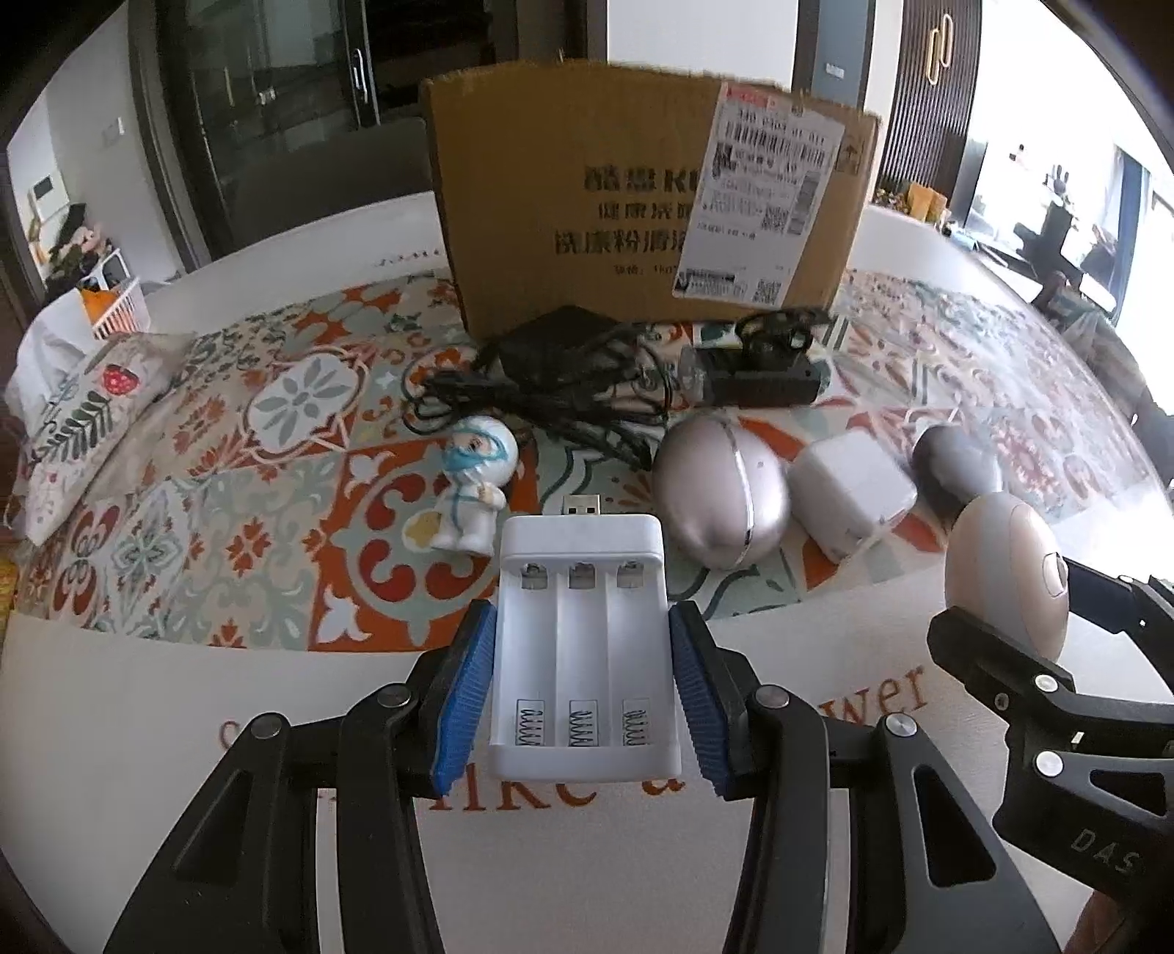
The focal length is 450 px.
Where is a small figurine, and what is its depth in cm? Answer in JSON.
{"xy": [473, 484], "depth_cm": 15.5}
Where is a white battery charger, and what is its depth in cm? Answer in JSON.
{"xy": [583, 645], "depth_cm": 11.4}
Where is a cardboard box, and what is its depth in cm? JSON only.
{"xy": [645, 199], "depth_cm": 18.2}
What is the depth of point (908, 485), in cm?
14.8
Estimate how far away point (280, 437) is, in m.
0.209
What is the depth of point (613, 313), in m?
0.238
